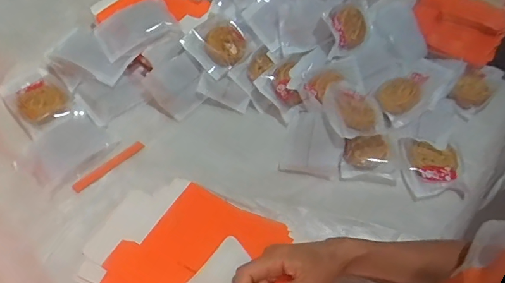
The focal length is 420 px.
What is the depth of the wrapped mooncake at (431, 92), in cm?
70.9
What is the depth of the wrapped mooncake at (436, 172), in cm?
62.3
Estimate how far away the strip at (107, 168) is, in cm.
63.1
